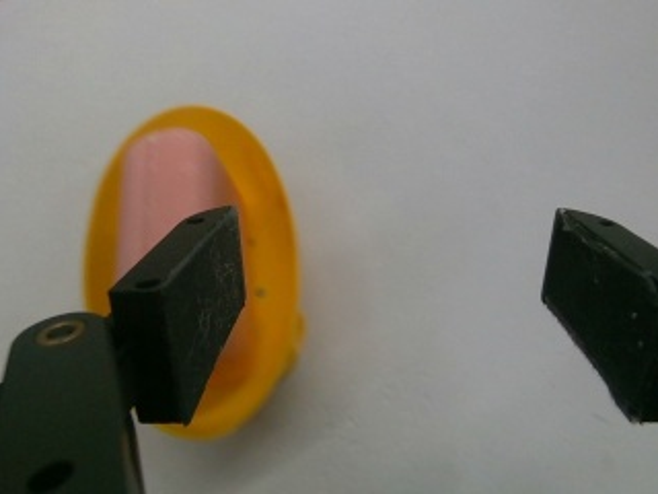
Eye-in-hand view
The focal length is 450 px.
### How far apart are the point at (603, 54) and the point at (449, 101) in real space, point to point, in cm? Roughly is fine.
My estimate is 12 cm.

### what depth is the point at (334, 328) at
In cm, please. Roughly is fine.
Maybe 20 cm.

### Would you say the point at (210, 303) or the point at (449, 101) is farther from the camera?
The point at (449, 101), I'd say.

